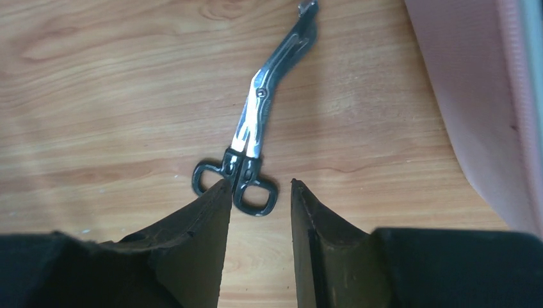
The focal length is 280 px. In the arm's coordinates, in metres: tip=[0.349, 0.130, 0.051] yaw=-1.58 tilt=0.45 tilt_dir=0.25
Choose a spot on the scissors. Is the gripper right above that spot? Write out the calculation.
Scissors: pixel (238, 168)
Where the gripper would land: (267, 153)
Gap right in the image ≈ -0.020 m
Gap up in the image ≈ -0.011 m
Image right, in the arm's axes = (cos(yaw), sin(yaw)) = (cos(-1.58), sin(-1.58)) = (-0.009, -1.000)
Image up, in the arm's axes = (-sin(yaw), cos(yaw)) = (1.000, -0.009)
Move = gap right × image right + gap up × image up = -0.020 × (-0.009, -1.000) + (-0.011) × (1.000, -0.009) = (-0.011, 0.020) m
New position = tip + move = (0.349, 0.130) + (-0.011, 0.020) = (0.338, 0.150) m
Distance to move = √((-0.011)² + 0.020²) = 0.023 m
Lined up (within 0.02 m)? 0.023 ≥ 0.02, so no
